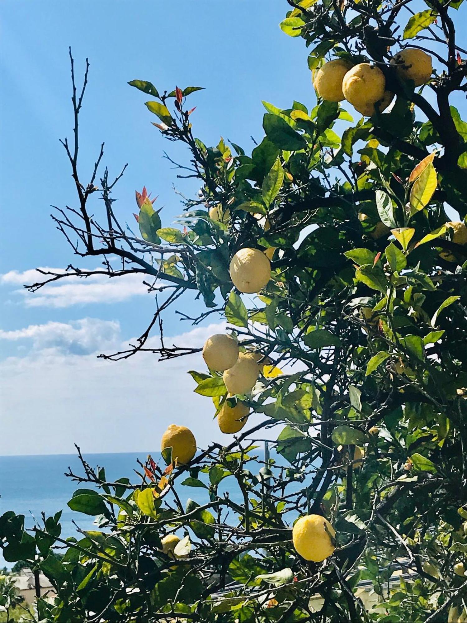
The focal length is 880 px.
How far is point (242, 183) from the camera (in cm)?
150.1
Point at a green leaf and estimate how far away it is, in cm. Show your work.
Location: (423, 188)
Edge pixels: (412, 213), (432, 165)
Span in pixels = √((432 - 412)² + (213 - 165)²) = 52 px
True span ≈ 7.8 cm
Depth = focal length · true span / span in pixels = 880 · 7.8 / 52 = 132.0 cm
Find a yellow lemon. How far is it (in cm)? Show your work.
Location: (313, 537)
Edge pixels: (306, 514), (320, 562)
Span in pixels = √((320 - 306)² + (562 - 514)²) = 50 px
True span ≈ 7.6 cm
Depth = focal length · true span / span in pixels = 880 · 7.6 / 50 = 133.8 cm
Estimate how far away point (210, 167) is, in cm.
152.9
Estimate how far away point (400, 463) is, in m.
1.52
